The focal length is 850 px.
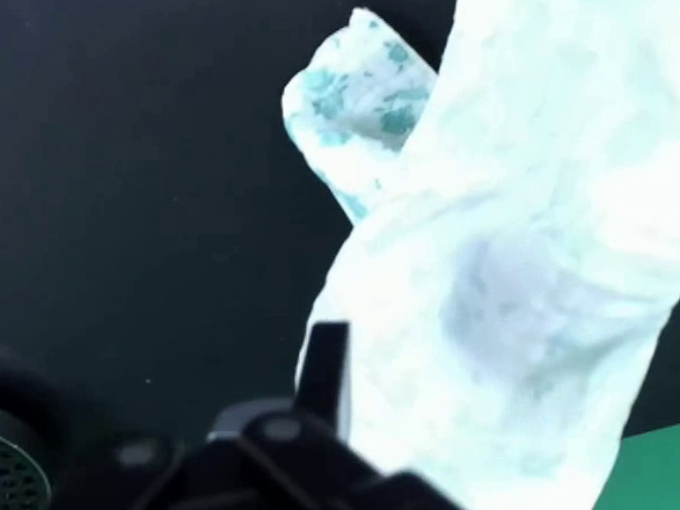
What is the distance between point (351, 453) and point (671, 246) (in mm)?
91

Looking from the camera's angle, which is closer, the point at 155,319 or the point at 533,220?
the point at 533,220

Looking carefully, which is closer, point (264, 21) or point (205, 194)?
point (264, 21)

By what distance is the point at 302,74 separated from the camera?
320 mm

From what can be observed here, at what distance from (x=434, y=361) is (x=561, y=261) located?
4.3 cm

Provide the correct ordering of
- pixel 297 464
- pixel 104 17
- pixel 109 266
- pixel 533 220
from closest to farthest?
pixel 297 464 < pixel 533 220 < pixel 104 17 < pixel 109 266

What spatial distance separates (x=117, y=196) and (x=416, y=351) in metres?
0.184

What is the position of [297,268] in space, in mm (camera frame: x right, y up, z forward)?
(-19, -6, 380)

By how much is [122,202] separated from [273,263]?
0.069 m

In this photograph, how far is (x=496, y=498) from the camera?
0.687ft

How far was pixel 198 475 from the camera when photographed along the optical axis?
0.116m

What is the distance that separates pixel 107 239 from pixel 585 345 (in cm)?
23.1

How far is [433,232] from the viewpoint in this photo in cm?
20.8

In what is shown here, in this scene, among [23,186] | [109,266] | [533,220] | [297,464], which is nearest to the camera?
[297,464]

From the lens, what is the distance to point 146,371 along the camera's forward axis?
40.5 cm

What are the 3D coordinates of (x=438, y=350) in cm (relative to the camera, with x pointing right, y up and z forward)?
(2.4, -2.4, 20.8)

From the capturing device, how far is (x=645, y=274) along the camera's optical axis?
0.573 feet

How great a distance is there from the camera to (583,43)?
172 mm

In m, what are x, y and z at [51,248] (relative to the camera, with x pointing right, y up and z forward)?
(-0.119, 0.002, 0.363)

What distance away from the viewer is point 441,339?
207mm

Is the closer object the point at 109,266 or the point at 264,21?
the point at 264,21

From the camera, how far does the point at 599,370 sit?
0.195 m

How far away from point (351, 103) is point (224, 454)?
219mm
